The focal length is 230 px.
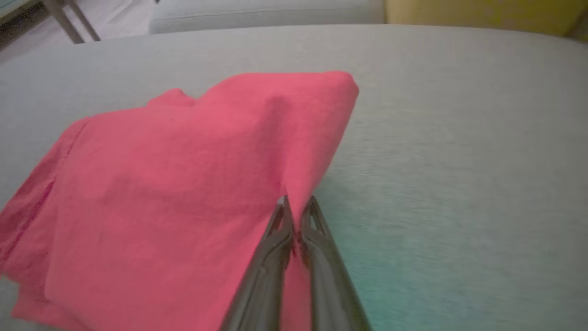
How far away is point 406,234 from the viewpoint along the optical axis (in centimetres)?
15.2

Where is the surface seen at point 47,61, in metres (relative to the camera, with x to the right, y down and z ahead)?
(-0.421, -0.208, 0.359)

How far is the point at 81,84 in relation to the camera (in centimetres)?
28.7

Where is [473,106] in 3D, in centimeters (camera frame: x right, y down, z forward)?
(17.0, -7.3, 20.9)

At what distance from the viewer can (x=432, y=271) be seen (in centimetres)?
14.0

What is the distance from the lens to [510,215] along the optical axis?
153 millimetres

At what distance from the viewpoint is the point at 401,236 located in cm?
15.2

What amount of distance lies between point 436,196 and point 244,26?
0.526 metres

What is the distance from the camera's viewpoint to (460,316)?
0.421 feet

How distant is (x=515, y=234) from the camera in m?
0.147

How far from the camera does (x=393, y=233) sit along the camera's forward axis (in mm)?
153

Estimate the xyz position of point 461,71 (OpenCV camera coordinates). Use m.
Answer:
(0.185, -0.123, 0.242)

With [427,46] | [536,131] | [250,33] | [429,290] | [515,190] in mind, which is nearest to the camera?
[429,290]

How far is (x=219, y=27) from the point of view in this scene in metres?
0.498

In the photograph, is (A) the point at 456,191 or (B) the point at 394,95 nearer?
(A) the point at 456,191

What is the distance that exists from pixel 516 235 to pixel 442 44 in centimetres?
25.1

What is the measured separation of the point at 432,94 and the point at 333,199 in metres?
0.158

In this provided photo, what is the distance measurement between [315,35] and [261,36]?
0.078 m

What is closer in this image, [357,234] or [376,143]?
[357,234]

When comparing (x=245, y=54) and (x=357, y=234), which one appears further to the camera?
(x=245, y=54)

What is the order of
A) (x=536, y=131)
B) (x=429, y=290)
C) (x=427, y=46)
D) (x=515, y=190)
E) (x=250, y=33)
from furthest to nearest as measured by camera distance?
(x=250, y=33), (x=427, y=46), (x=536, y=131), (x=515, y=190), (x=429, y=290)

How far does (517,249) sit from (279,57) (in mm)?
291

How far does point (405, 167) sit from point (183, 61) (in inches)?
11.71
